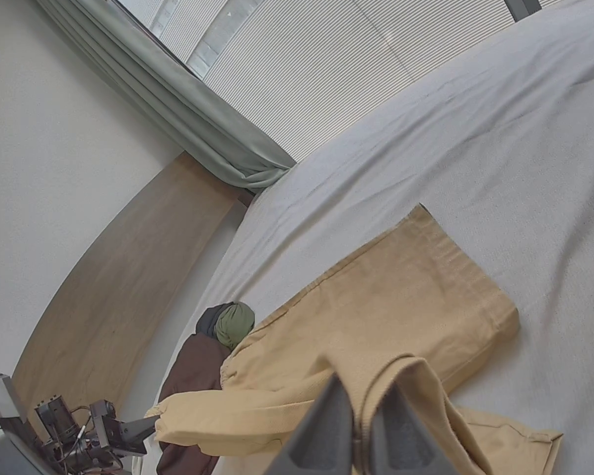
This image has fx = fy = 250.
Question: Compare the depth of the spot at [328, 306] and the spot at [175, 218]. Which is farther?
(A) the spot at [175, 218]
(B) the spot at [328, 306]
Answer: (A) the spot at [175, 218]

Question: Compare the depth of the spot at [245, 98] and the spot at [389, 107]. Which is farther?
(A) the spot at [389, 107]
(B) the spot at [245, 98]
Answer: (B) the spot at [245, 98]

Question: Compare the depth of the spot at [262, 75] and the spot at [228, 367]. Which is farther?
(A) the spot at [228, 367]
(B) the spot at [262, 75]
Answer: (B) the spot at [262, 75]

Question: Depth to the spot at [130, 303], please.
(A) 92.1 cm
(B) 63.6 cm
Answer: (A) 92.1 cm

